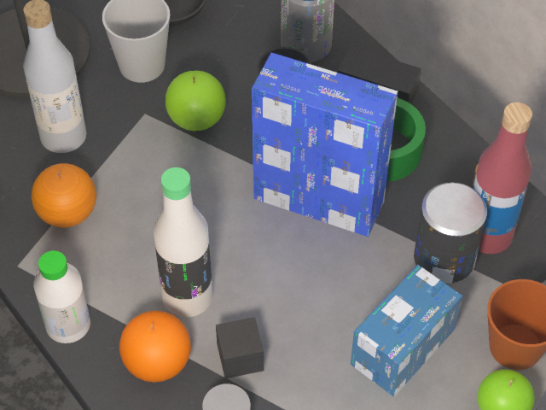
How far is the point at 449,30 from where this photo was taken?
75.92 inches

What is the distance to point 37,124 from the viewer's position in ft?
5.319

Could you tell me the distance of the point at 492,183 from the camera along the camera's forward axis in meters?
1.445

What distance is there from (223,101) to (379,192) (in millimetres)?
244

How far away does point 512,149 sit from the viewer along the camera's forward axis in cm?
141.0

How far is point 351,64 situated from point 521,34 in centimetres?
27.1

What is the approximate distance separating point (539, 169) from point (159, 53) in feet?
2.025

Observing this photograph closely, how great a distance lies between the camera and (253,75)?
1718 mm

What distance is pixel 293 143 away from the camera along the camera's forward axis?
1477 mm

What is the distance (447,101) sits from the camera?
80.21 inches

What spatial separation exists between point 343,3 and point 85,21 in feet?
1.780

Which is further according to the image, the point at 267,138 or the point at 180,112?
the point at 180,112

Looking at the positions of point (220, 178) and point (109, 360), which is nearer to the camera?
point (109, 360)

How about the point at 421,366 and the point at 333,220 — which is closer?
the point at 421,366

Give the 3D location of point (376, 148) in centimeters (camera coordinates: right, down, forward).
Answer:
(11.5, -6.3, 142.4)

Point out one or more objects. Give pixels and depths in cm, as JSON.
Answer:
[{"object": "box", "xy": [405, 330], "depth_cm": 140.3}, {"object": "bottle", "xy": [182, 248], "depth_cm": 138.6}]

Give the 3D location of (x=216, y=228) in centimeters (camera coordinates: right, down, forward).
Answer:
(-7.0, 2.9, 157.4)

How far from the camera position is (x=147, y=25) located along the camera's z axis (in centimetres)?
171.1
